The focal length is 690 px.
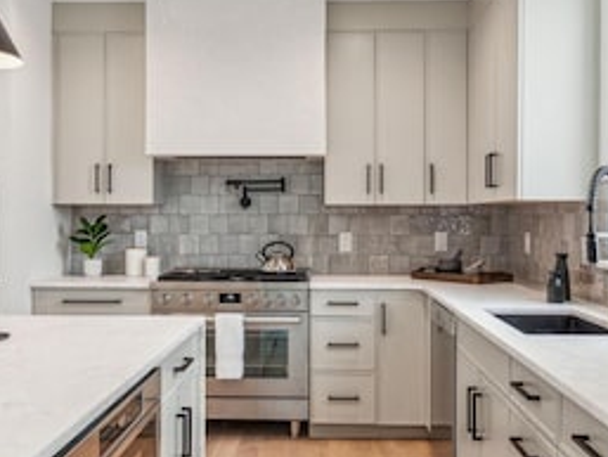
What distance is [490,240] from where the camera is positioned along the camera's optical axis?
4452 mm

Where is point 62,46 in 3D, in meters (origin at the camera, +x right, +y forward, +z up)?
(-1.50, 4.27, 1.13)

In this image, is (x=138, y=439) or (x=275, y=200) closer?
(x=138, y=439)

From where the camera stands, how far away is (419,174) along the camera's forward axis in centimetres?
421

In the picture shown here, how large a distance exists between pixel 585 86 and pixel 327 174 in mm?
1605

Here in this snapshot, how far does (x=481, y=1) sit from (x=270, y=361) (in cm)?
234

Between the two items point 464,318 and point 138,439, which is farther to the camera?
point 464,318

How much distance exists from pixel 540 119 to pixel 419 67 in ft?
4.13

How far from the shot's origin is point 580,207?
10.7 feet

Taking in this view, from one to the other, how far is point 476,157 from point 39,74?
2599 millimetres

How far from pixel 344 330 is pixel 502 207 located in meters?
1.33

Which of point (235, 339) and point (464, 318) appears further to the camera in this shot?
point (235, 339)

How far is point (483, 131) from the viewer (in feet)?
12.3

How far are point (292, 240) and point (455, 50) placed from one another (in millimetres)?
1562

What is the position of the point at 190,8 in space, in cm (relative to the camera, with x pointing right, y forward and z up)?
(-67, 409, 131)

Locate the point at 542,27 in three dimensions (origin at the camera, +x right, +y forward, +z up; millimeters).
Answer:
(1072, 3103, 903)

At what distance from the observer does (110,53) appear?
4263 mm

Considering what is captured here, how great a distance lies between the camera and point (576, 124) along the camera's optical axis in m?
3.11

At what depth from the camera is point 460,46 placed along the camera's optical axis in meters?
4.21

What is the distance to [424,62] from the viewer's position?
422 cm

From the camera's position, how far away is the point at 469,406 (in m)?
2.74

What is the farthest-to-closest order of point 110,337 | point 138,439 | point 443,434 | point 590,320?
point 443,434
point 590,320
point 110,337
point 138,439

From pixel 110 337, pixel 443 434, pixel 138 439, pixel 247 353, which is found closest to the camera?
pixel 138 439
